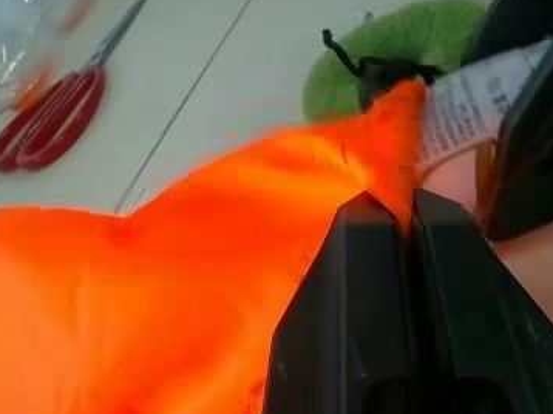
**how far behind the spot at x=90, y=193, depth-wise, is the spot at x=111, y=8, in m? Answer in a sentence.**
It's 0.177 m deeper.

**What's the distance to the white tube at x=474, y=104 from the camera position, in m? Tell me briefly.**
0.131 m, roughly.

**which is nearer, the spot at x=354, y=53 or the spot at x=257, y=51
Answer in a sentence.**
The spot at x=354, y=53 is closest.

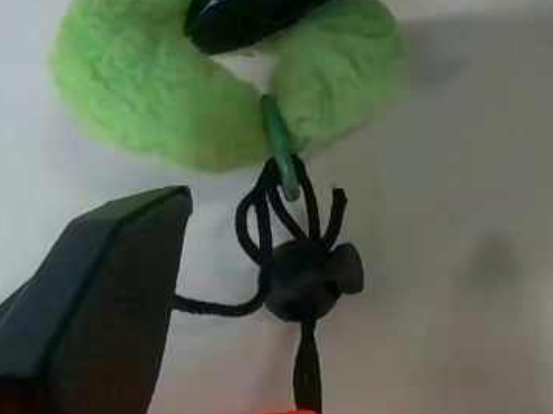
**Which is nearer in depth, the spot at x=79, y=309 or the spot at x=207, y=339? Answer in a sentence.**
The spot at x=79, y=309 is the nearer one.

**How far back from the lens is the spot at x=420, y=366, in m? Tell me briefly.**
About 0.124 m.

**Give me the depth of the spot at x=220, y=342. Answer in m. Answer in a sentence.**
The spot at x=220, y=342 sits about 0.134 m away.

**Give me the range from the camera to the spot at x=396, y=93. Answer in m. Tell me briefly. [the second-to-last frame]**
Looks like 0.138 m.

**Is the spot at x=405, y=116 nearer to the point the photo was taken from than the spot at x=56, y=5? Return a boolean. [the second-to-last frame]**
true

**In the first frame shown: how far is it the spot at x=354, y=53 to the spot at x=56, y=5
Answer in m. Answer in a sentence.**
It's about 0.426 m.

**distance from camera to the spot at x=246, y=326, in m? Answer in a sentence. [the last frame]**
It's 0.135 m away.

